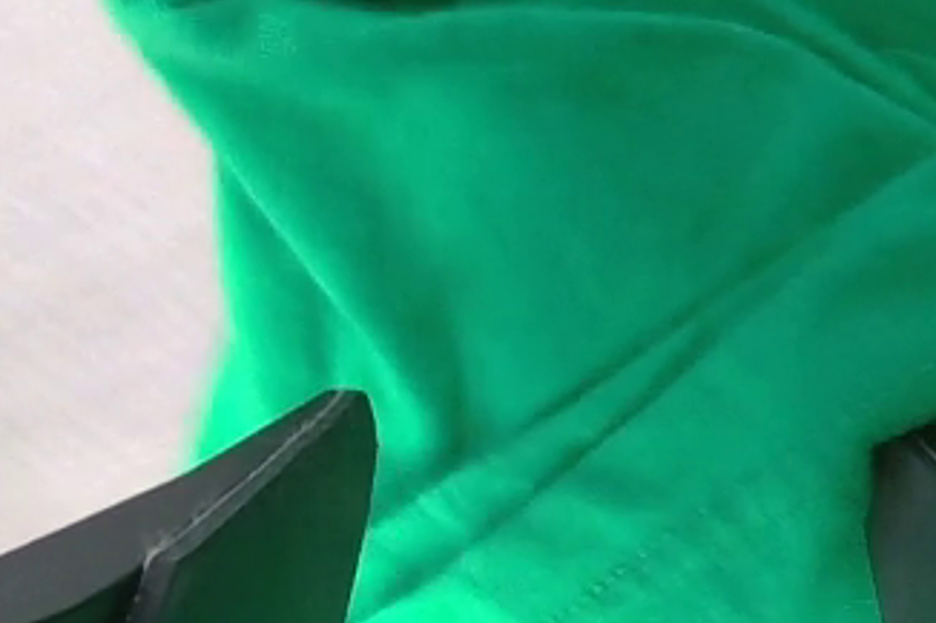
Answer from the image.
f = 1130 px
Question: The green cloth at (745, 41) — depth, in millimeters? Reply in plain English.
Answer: The depth of the green cloth is 135 millimeters.

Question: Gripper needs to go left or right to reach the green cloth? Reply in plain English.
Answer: To center on the green cloth, the arm must translate right.

